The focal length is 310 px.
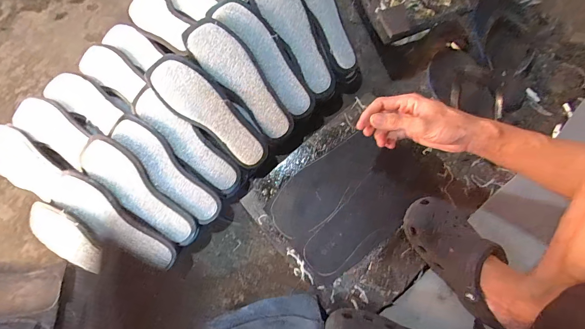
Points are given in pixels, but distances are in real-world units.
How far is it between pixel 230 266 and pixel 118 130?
0.319 meters

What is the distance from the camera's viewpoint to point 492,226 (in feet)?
1.878

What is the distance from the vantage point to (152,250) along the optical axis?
1.773ft

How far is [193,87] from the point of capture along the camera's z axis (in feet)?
1.798

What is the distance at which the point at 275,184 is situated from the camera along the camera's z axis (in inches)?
23.11

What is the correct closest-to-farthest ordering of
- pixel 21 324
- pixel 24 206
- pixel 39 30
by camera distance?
pixel 21 324, pixel 24 206, pixel 39 30

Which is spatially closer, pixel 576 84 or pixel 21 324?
pixel 21 324

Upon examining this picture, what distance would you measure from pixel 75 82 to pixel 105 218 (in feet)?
0.946

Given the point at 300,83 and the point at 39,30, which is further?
the point at 39,30

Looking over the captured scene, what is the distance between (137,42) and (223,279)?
498 mm

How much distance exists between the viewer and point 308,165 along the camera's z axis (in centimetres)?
58.5

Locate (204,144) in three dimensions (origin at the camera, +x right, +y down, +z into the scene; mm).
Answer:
(-161, -37, 576)

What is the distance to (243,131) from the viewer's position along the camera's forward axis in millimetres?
574

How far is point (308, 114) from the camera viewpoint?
0.617 metres

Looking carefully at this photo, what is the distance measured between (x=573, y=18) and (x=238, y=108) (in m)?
0.794

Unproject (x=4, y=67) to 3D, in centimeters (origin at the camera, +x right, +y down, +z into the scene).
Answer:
(-65.1, -21.9, 71.0)

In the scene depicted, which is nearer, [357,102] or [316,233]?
[316,233]

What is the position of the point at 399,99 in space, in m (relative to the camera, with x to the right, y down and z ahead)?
(0.156, -0.095, 0.458)

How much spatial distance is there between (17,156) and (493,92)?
3.100 feet

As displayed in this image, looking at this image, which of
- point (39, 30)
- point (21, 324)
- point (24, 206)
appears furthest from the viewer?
point (39, 30)

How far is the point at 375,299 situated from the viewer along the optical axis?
1.755 feet

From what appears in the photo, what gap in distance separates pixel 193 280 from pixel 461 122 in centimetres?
53.5

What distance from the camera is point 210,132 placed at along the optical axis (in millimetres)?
572
